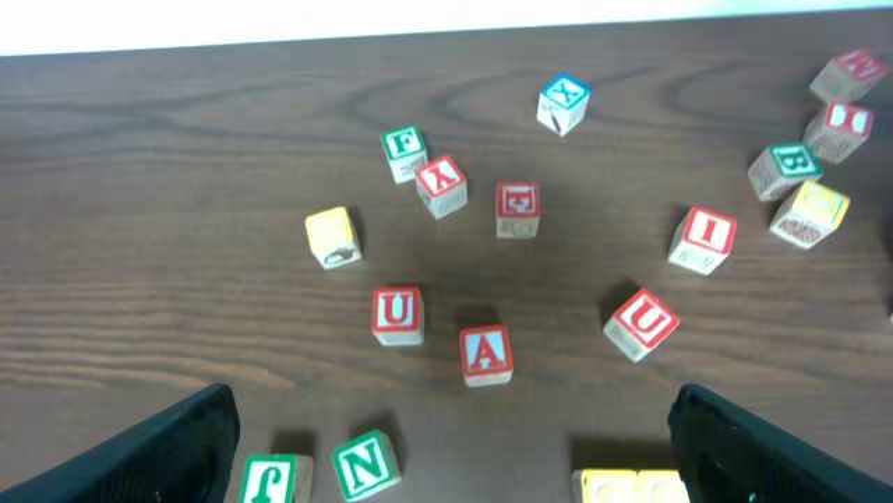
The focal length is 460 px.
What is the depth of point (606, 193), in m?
0.360
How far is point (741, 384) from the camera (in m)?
0.288
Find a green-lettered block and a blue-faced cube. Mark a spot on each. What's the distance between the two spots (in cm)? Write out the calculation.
Green-lettered block: pixel (367, 470), depth ≈ 25.3 cm
Blue-faced cube: pixel (563, 97), depth ≈ 36.8 cm
Offset in the image plane ≈ 28.4 cm
Depth offset = 36.8 - 25.3 = 11.5 cm
Distance = √(offset in the image plane² + depth offset²) = √(28.4² + 11.5²) = 30.6 cm
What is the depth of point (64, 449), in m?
0.298
